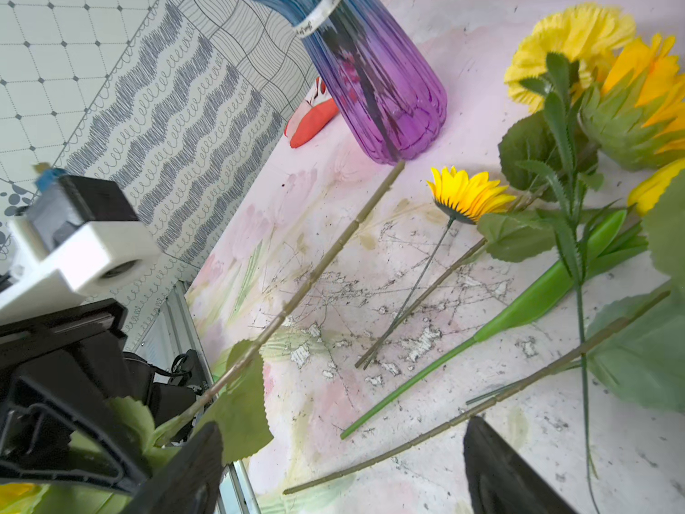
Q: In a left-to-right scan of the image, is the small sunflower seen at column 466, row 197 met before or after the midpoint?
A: after
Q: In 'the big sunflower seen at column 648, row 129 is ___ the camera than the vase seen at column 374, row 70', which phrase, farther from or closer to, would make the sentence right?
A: closer to
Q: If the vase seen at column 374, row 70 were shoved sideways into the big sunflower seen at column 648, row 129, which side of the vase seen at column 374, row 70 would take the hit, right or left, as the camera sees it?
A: right
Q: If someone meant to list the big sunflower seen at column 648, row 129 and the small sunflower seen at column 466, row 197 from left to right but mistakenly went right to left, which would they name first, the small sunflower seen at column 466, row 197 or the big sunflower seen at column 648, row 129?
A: the big sunflower
